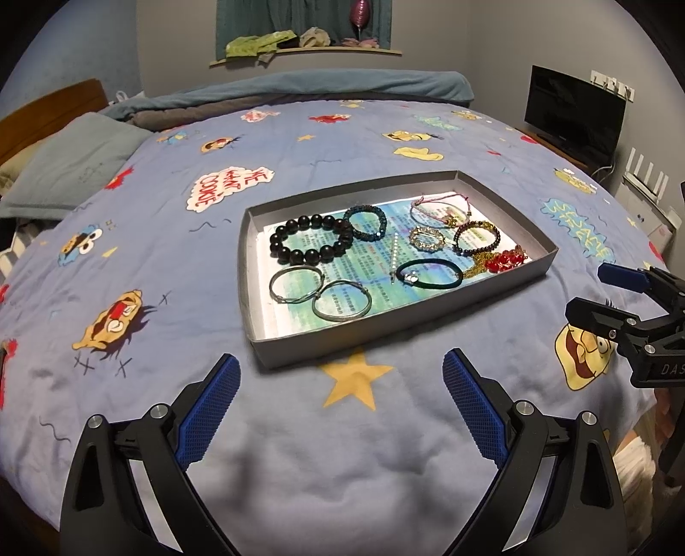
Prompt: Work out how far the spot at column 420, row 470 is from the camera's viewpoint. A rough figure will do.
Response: 14 cm

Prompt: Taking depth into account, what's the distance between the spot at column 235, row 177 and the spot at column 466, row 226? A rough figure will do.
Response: 38 cm

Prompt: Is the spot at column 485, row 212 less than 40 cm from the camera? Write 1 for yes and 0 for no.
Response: 1

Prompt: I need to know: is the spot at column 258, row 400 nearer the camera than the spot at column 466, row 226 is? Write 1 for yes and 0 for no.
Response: 1

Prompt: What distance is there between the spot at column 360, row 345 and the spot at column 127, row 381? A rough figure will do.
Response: 20 cm

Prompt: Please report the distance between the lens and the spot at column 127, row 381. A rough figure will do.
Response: 15 cm

